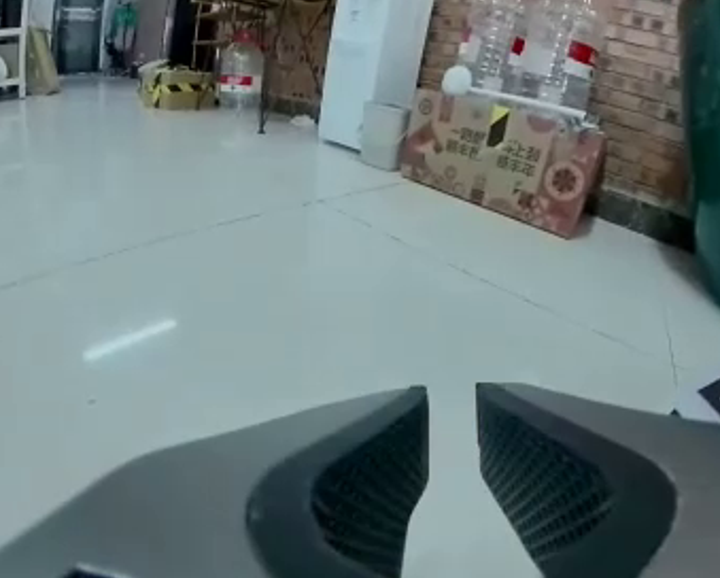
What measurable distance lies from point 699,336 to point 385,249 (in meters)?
0.651

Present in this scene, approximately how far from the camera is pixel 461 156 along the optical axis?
0.871 meters

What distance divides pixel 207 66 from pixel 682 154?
3148 millimetres

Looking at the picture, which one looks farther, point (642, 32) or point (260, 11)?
point (260, 11)

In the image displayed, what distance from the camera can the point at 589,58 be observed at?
1.958ft

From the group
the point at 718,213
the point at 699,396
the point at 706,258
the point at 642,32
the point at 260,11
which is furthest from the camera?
the point at 260,11

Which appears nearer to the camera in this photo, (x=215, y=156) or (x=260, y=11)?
(x=215, y=156)

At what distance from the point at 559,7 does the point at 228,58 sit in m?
1.764

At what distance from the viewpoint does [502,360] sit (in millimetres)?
388

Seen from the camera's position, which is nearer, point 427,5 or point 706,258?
point 706,258

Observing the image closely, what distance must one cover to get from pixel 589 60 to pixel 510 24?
313 millimetres

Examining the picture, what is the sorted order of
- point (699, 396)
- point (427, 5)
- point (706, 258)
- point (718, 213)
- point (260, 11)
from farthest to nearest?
point (260, 11) > point (427, 5) > point (706, 258) > point (718, 213) > point (699, 396)

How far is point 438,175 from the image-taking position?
3.125 feet

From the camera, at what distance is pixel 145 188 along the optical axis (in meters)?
0.722

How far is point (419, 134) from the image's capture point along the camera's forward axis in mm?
942

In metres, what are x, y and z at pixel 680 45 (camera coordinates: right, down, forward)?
(0.737, -0.557, 0.371)

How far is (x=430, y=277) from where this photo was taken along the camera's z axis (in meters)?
0.542

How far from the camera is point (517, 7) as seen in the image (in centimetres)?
70.2

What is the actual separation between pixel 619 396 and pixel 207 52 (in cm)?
314.1

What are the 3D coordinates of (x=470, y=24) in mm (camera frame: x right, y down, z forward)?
(334, -888, 806)

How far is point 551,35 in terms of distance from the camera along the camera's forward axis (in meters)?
0.644

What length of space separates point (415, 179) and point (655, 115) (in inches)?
35.48

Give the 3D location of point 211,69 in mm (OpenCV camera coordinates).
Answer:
(-1314, -1703, 2232)
